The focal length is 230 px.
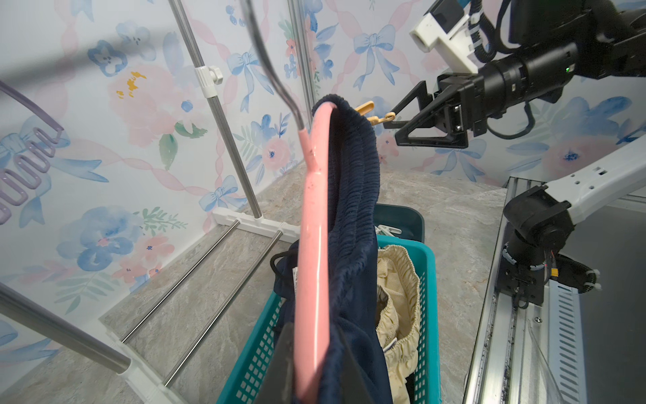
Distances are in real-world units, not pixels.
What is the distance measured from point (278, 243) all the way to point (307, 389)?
580mm

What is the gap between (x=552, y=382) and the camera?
0.330 m

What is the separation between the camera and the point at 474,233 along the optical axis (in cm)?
55.1

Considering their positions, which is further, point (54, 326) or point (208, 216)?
point (208, 216)

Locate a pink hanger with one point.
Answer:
(313, 279)

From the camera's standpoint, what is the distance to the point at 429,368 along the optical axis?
0.279m

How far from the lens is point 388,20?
659 millimetres

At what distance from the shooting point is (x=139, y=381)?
376mm

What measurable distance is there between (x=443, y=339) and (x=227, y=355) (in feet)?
1.300

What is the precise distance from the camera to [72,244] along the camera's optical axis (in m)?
0.499

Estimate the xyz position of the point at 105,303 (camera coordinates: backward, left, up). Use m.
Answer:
(-0.567, 0.536, -0.229)

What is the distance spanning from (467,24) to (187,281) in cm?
70.6

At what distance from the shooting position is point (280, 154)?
3.038 feet

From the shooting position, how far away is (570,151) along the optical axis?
0.579 m

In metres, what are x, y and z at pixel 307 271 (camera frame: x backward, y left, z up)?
(-0.081, 0.004, -0.022)

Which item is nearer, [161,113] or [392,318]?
[392,318]

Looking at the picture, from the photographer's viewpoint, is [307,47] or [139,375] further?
[307,47]

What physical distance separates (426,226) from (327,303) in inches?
23.03
